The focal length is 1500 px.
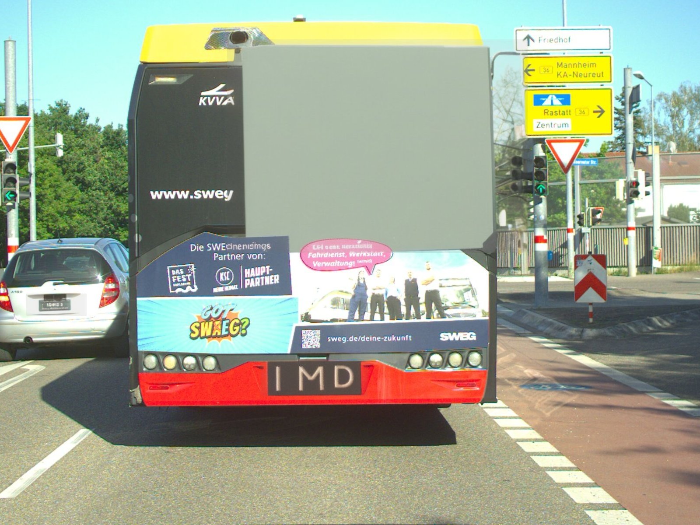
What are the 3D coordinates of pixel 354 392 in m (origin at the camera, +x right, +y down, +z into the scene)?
(0.03, 0.87, 10.14)

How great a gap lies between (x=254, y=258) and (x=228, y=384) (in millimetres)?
863

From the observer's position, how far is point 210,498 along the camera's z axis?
8956 mm

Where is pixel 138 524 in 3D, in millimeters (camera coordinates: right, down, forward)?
(-1143, 1402, 8089)

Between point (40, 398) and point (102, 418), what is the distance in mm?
2123

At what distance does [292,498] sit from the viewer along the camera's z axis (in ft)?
29.4

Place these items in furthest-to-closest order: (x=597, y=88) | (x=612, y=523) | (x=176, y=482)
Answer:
1. (x=597, y=88)
2. (x=176, y=482)
3. (x=612, y=523)

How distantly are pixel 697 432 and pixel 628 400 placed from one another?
2.35m

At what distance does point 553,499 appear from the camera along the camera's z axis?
8.96 meters

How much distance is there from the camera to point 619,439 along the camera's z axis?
11.6m

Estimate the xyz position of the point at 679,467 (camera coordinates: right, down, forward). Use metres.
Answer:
(2.24, 1.39, 10.22)

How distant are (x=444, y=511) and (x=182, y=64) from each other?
353 centimetres

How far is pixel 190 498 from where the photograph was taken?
9.05m

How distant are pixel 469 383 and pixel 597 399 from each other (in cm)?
471

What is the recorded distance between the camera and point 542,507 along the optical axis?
28.4 feet

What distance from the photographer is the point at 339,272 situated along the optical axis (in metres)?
10.5

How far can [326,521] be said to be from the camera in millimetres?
8197

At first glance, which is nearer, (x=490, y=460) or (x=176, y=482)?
(x=176, y=482)

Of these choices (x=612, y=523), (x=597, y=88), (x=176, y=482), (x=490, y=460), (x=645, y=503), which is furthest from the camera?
(x=597, y=88)

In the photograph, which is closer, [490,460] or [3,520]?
[3,520]

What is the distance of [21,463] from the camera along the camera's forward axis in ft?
34.5

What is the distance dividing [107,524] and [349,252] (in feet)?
9.96

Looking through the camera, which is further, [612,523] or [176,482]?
[176,482]
